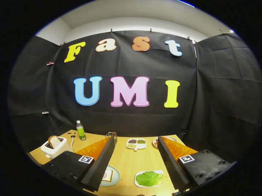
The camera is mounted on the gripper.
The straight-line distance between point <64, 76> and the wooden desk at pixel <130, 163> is 115.7 cm.
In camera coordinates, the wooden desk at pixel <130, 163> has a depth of 39.2 cm.
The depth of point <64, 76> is 82.1 cm.
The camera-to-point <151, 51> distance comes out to 80.3 cm.
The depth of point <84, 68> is 81.3 cm.
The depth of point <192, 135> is 77.7 cm.
